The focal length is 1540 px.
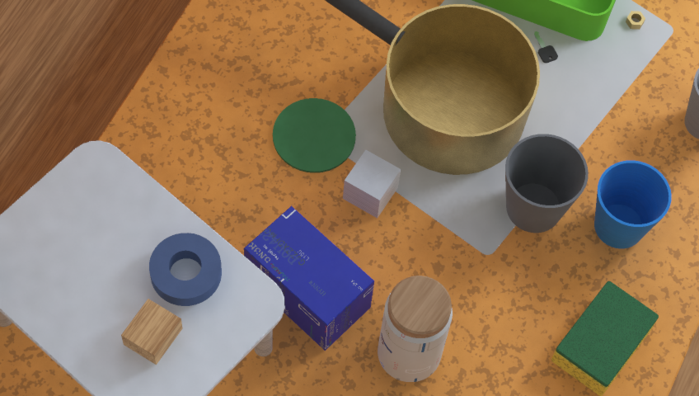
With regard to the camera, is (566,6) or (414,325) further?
(566,6)

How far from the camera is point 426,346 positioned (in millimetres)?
1536

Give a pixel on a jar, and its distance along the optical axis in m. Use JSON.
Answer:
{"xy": [415, 328], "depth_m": 1.512}

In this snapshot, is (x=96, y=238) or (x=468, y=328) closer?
(x=96, y=238)

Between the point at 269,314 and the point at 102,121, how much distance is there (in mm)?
657

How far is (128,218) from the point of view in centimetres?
155.1

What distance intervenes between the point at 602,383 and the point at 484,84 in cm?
39.2

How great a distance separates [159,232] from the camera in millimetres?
1545

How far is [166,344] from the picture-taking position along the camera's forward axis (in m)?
1.477

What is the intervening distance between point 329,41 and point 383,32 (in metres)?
0.119

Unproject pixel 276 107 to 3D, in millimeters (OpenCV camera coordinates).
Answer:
(-84, -104, 1776)

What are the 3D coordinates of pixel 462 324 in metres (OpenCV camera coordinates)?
(0.122, 0.137, 1.667)

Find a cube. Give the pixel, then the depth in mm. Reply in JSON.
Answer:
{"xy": [371, 183], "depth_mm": 1687}

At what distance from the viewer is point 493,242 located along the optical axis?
67.38 inches

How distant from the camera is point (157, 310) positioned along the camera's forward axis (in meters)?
1.480

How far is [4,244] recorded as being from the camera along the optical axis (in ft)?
5.026

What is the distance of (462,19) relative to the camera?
5.766 feet

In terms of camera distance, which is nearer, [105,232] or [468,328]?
[105,232]

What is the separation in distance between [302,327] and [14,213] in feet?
1.073
